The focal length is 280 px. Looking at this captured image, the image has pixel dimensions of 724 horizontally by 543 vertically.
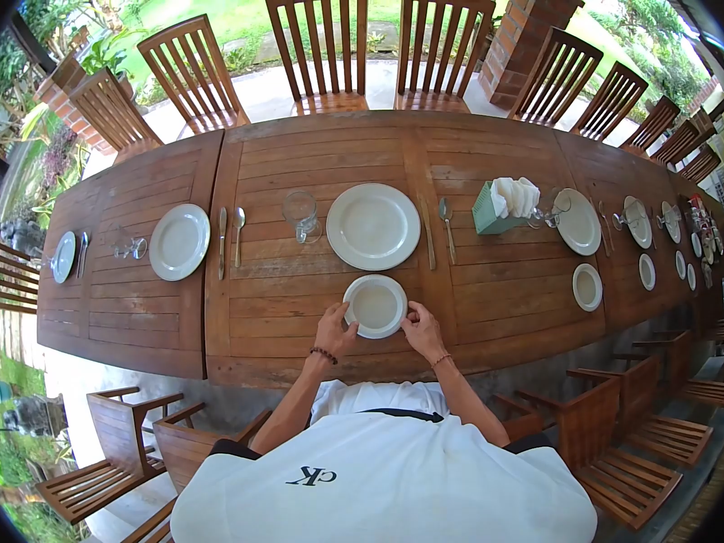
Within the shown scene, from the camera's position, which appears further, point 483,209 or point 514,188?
point 483,209

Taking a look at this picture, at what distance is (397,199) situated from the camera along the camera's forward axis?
2.222 ft

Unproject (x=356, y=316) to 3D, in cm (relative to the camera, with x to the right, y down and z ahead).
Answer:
(-1.2, 10.3, 63.7)

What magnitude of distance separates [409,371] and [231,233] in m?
0.568

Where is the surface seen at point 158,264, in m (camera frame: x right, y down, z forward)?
(-0.572, -0.018, 0.631)

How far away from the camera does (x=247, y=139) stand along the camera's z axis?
752mm

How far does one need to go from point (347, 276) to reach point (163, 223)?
0.561 meters

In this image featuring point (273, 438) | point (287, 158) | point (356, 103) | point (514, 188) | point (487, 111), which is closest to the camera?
point (273, 438)

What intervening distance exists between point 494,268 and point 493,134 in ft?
1.450

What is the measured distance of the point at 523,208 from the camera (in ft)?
1.759

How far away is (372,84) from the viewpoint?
1.801 meters

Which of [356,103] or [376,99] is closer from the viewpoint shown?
[356,103]

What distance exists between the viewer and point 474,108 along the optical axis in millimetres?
1763

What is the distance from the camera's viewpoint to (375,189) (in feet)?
2.244

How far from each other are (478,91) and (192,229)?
7.068 feet

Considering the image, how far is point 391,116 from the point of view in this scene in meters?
0.762

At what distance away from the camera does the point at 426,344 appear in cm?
51.7

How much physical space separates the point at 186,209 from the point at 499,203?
79.4 centimetres

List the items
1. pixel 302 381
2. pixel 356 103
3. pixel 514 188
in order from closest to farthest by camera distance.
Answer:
pixel 302 381 < pixel 514 188 < pixel 356 103

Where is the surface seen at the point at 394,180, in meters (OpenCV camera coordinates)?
(0.089, -0.245, 0.718)

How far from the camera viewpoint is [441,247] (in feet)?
2.227

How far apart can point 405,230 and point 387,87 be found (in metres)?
1.639

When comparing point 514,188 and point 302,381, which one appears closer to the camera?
point 302,381
